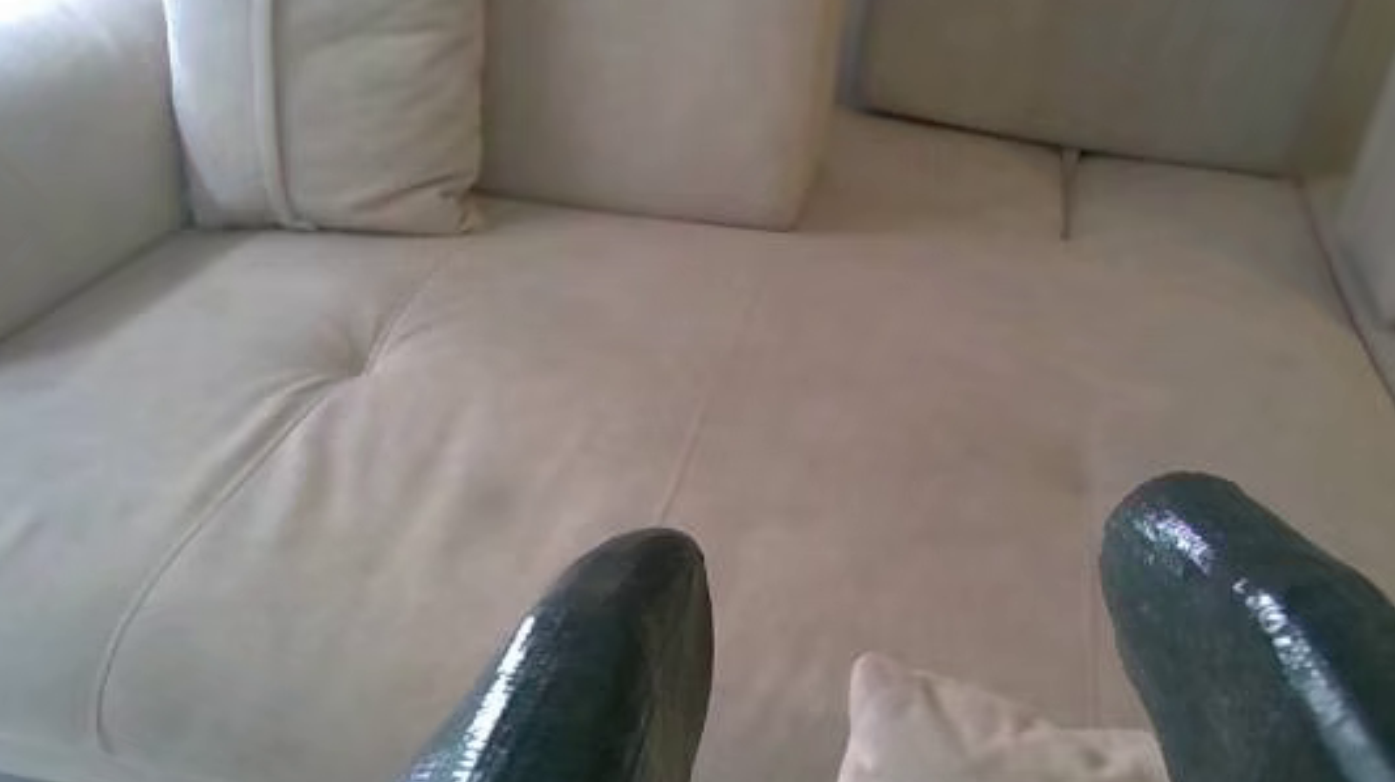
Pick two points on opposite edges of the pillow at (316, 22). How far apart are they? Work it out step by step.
Actual span ≈ 25.2 cm
Edge pixels: (168, 22), (482, 22)
Span in pixels = 482 − 168 = 314 px
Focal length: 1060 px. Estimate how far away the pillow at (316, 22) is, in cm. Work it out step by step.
Depth = focal length × actual span / span in pixels = 1060 × 25.2 / 314 = 85.1 cm
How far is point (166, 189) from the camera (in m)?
0.898
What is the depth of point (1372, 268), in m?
1.001
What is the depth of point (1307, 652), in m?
0.069
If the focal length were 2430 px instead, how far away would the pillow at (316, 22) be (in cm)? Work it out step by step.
Depth = focal length × actual span / span in pixels = 2430 × 25.2 / 314 = 195.0 cm
